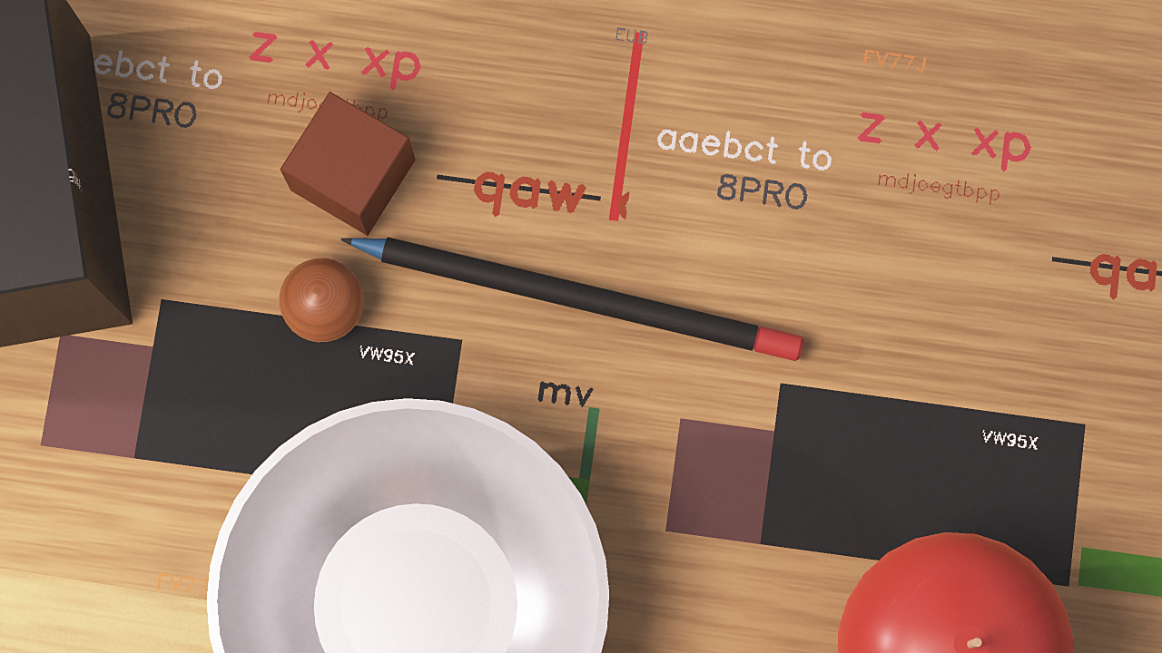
Q: How distant is the pen seen at (582, 297) from the cube seen at (348, 163)?
A: 83 millimeters
Q: Depth estimate for the cube seen at (348, 163), please.
A: 753 millimeters
Q: How far is the ball seen at (321, 299) from me, looking through this camera?
A: 748 millimeters
Q: At what distance from the camera does the pen seen at (582, 297) appear?
A: 766 millimeters
Q: How long would a straight line from the spot at pixel (415, 611) to the ball seen at (321, 299) be?
A: 100 millimeters
Q: Find the distance between the spot at pixel (692, 244) and the camera.
A: 777 millimeters
Q: depth of the spot at pixel (720, 398)
A: 769 millimeters
